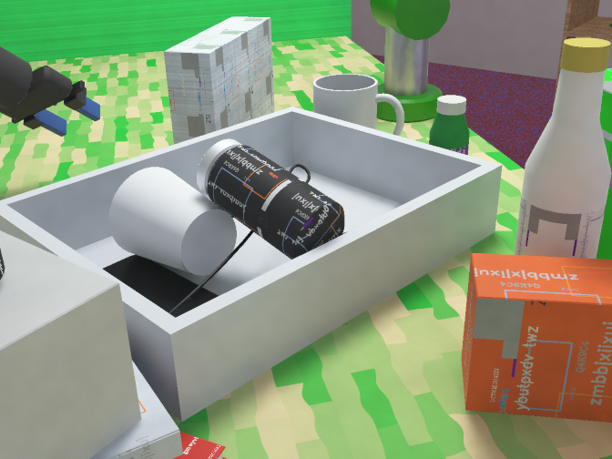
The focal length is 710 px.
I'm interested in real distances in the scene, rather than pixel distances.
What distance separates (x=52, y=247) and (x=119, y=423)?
223 mm

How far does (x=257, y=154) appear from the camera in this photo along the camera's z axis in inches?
24.52

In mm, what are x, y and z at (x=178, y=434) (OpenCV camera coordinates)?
(-75, 121, 417)

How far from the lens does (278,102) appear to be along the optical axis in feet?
3.876

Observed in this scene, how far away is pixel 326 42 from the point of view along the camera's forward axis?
5.155 ft

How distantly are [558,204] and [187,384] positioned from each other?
0.295 m

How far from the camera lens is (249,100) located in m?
0.949

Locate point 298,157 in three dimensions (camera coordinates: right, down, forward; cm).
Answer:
(-1.0, -9.2, 91.2)

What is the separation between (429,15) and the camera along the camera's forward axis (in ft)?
3.317

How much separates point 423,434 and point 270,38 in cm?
66.7

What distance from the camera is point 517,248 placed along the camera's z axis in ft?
1.864

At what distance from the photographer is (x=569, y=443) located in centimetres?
47.9

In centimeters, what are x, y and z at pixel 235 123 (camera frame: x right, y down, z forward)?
(-9.1, -13.6, 91.2)

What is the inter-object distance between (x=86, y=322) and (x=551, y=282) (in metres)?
0.298

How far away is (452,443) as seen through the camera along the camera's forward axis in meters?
0.481

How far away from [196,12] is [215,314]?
1.173 metres

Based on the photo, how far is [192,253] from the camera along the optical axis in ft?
2.044
